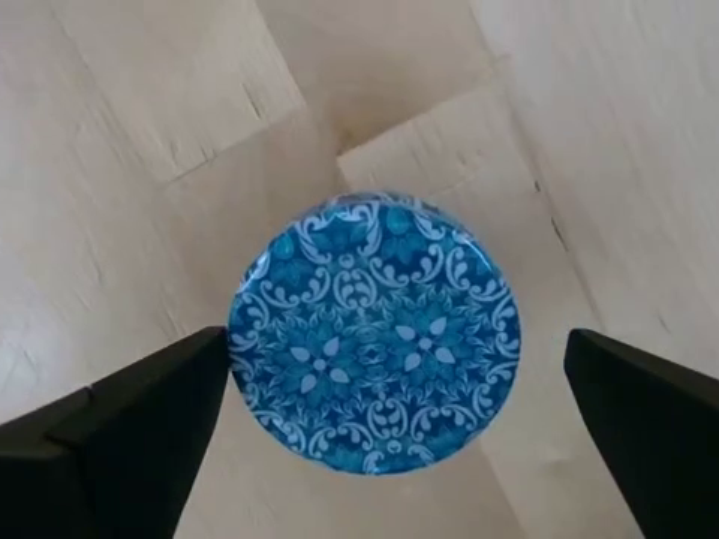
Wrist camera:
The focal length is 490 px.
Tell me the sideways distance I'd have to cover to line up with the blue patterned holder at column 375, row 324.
0.7cm left.
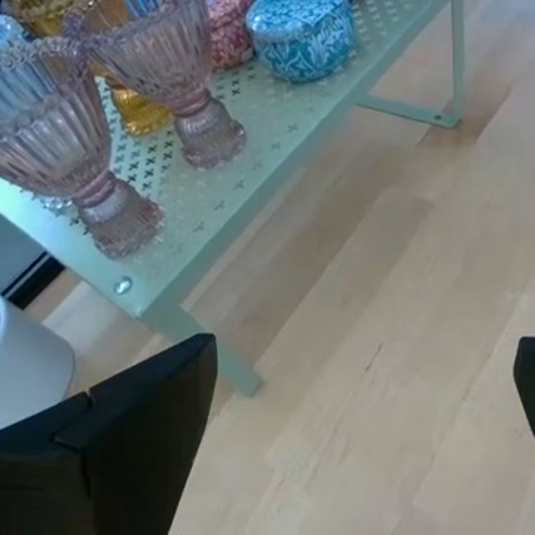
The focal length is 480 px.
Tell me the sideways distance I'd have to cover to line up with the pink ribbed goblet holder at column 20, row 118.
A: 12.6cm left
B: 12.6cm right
A
